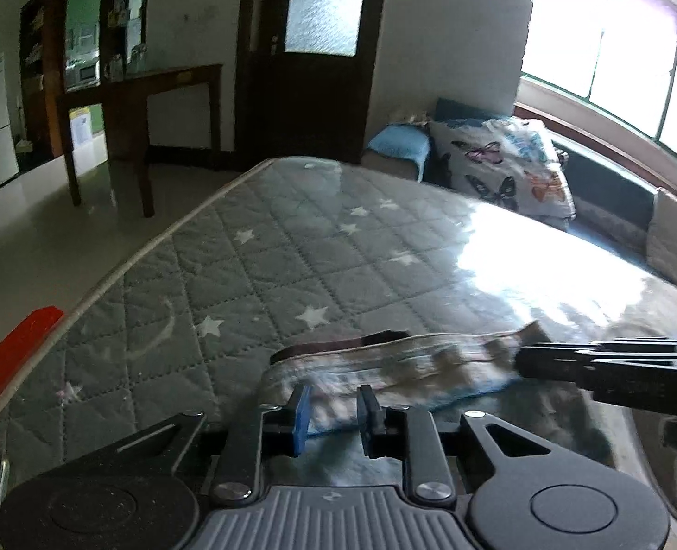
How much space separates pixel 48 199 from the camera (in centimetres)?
194.7

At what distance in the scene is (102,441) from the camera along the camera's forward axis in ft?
0.49

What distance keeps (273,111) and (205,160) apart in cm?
59.4

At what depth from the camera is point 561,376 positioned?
0.15 metres

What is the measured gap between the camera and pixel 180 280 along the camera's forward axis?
272mm

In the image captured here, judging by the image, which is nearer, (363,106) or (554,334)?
(554,334)

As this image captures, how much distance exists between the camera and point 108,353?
0.662ft

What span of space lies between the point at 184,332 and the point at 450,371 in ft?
0.59

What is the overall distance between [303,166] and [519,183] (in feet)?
3.69

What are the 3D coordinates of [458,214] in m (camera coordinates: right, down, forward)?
(0.160, -0.083, 0.441)

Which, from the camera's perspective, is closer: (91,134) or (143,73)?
(143,73)

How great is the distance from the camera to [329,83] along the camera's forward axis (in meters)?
1.89

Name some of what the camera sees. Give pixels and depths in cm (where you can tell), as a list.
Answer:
- butterfly pillow (507, 169): 128.0 cm
- dark wooden table (141, 103)
- folded plaid garment (401, 368): 19.1 cm
- grey quilted mattress (285, 262): 30.9 cm

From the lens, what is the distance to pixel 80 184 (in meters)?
2.12

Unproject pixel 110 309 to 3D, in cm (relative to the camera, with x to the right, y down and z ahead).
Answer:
(-18.5, 2.4, 23.5)

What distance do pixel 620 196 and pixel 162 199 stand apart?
2.65 metres

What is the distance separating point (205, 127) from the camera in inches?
82.75

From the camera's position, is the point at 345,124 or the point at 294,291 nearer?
the point at 294,291
